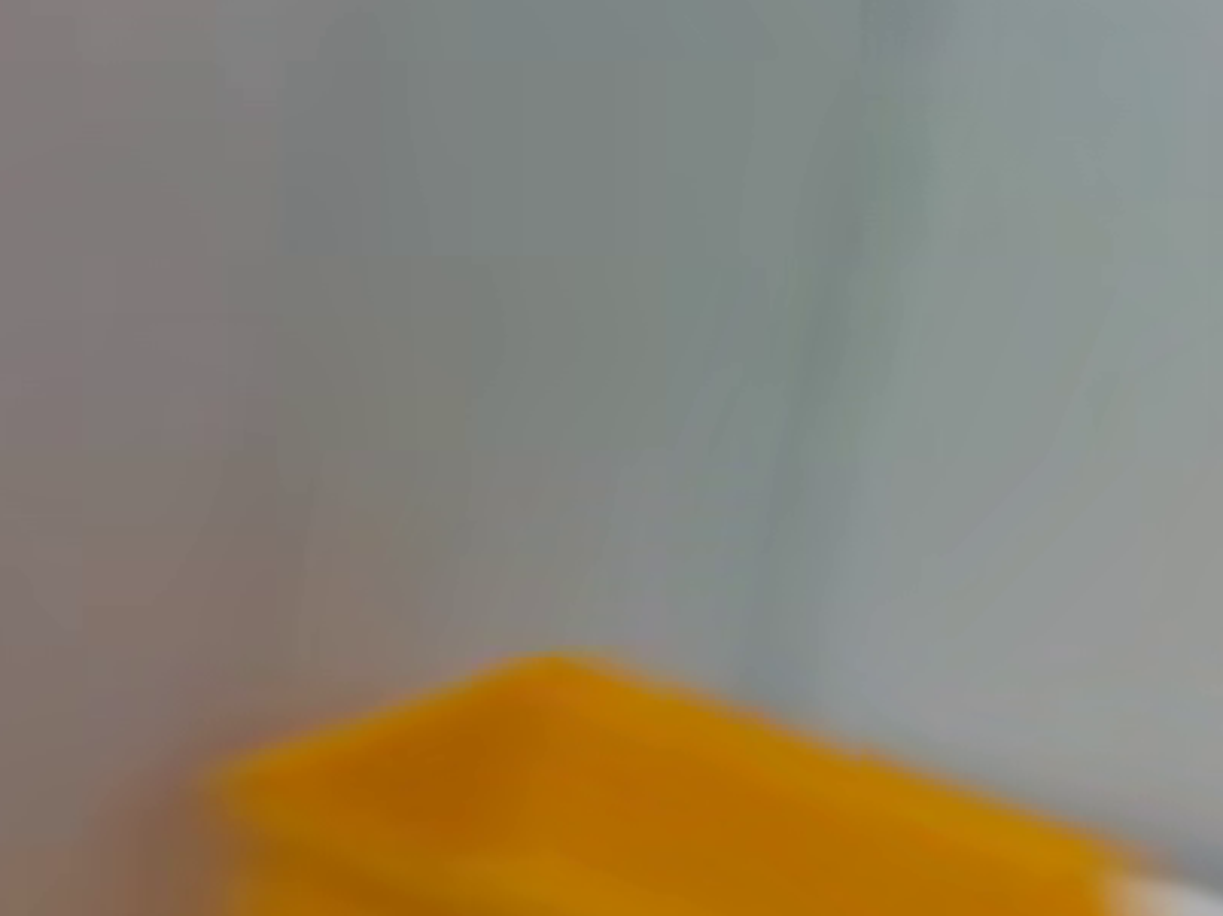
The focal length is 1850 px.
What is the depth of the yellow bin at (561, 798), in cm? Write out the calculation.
True span: about 19.8 cm
Opposite edges: (223, 797), (978, 797)
Apparent span = 978 - 223 = 755 px
Distance from the camera = focal length * true span / apparent span = 1850 * 19.8 / 755 = 48.5 cm
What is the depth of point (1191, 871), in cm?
79.1
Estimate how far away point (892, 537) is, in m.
0.85
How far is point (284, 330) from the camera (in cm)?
44.3
